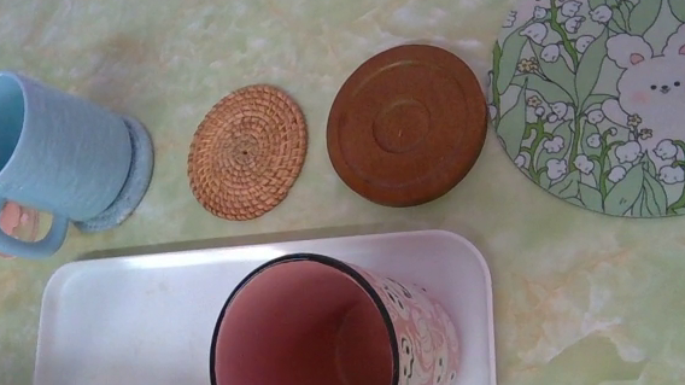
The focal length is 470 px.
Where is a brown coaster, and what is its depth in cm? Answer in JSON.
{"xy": [407, 123], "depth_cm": 31.2}
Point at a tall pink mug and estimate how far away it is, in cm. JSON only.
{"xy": [335, 365], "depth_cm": 29.4}
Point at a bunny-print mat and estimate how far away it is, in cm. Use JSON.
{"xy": [630, 87], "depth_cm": 26.8}
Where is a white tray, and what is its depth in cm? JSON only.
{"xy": [117, 322], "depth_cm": 38.3}
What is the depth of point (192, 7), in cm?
41.3
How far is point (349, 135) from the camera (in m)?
0.32
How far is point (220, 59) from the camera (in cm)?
39.0
